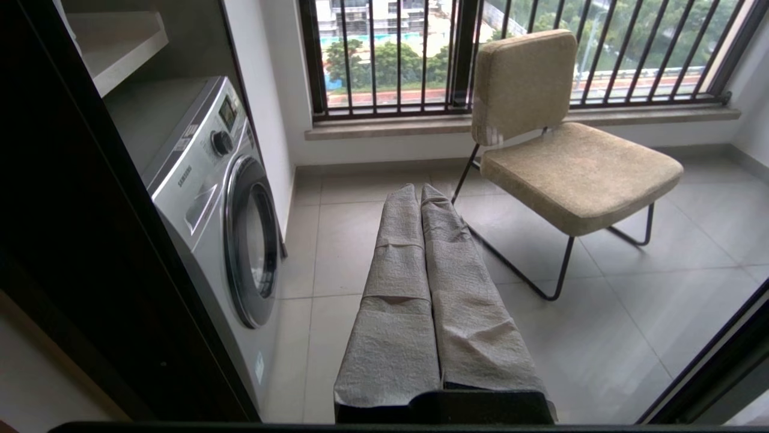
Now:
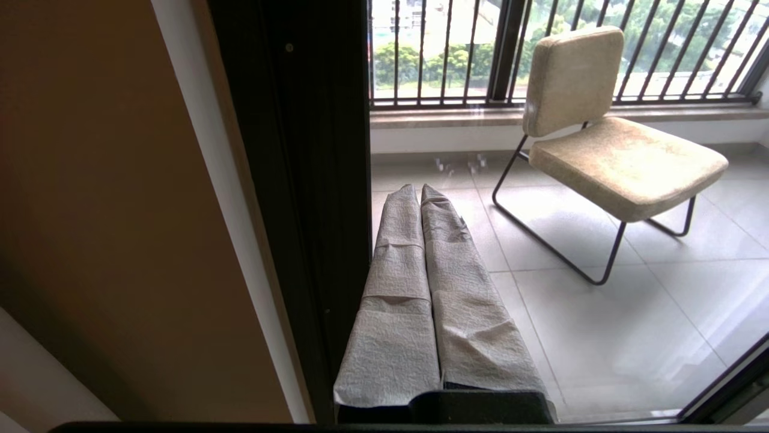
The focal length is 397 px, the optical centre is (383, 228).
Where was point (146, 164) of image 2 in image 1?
out of view
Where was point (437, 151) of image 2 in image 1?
[395, 161]
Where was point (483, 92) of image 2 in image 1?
[442, 99]
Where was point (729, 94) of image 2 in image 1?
[698, 94]
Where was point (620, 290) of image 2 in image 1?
[574, 305]
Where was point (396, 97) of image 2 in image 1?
[351, 106]
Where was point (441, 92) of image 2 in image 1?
[397, 100]
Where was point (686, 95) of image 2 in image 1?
[653, 96]
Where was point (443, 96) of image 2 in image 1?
[400, 103]
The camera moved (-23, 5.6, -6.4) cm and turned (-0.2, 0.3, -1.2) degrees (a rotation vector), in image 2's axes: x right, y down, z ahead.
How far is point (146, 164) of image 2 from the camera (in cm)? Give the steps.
In image 1: out of view, so can't triangulate
Depth ~ 29.3 cm
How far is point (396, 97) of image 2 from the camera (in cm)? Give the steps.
In image 1: (351, 106)
Lens distortion: small
With the camera's turn undone = (351, 106) rotated by (0.2, -0.3, 1.2) degrees = (351, 104)
Parallax in x = 351 - 396 = -45 px
Pixels from centre = 351 - 383 = -32 px
Depth = (focal length * move right - pixels from centre * move ahead) / parallax = (397 * (-23) - (-32) * (-6.4)) / (-45) = (-9131 - 204.8) / (-45) = -9335.8 / (-45) = 207.5 cm
